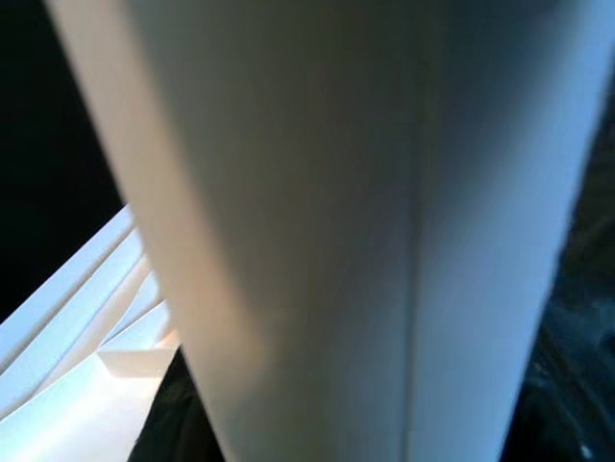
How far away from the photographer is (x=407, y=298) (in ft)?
0.199

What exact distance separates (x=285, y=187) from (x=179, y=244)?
24mm

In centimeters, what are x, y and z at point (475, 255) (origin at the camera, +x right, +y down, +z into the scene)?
(2.6, 0.5, 6.1)

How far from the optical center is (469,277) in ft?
0.204

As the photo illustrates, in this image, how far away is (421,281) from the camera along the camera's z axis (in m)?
0.060

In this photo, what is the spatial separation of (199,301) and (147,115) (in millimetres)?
32

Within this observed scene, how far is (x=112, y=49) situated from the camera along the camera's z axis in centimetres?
6.0

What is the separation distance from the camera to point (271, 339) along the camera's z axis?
0.211ft

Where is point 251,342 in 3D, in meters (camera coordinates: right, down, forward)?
(-0.010, 0.020, 0.066)

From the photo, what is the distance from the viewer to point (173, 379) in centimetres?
6.2

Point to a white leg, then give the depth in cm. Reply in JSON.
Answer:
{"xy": [317, 241], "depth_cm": 5.7}

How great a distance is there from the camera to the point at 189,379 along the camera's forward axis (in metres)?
0.061

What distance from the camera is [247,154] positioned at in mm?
54

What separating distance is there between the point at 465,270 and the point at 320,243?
0.024m

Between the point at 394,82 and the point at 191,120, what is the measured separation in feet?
0.093
